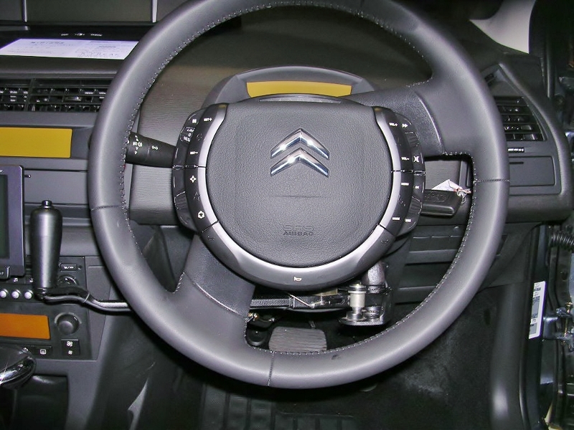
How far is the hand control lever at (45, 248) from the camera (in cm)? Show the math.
Endpoints: (46, 200), (45, 293)
Actual size ≈ 9.8 cm
Size in pixels = √((46 - 45)² + (293 - 200)²) = 93 px
Focal length ≈ 630 px
Distance from the camera = focal length · actual size / size in pixels = 630 · 9.8 / 93 = 66.4 cm
